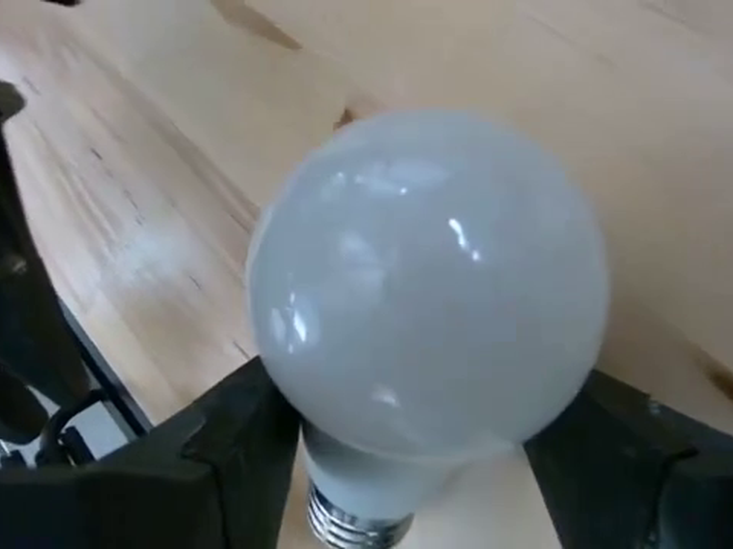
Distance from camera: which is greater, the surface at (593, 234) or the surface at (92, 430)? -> The surface at (92, 430)
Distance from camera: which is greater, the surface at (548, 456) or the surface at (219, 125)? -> The surface at (219, 125)
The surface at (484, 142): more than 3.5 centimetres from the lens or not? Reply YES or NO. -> YES
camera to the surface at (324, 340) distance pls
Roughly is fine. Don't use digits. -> Seven centimetres
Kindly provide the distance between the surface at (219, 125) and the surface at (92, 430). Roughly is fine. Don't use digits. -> Thirteen centimetres
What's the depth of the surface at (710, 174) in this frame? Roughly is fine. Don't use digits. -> Eight centimetres
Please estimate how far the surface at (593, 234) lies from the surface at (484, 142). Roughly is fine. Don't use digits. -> Two centimetres
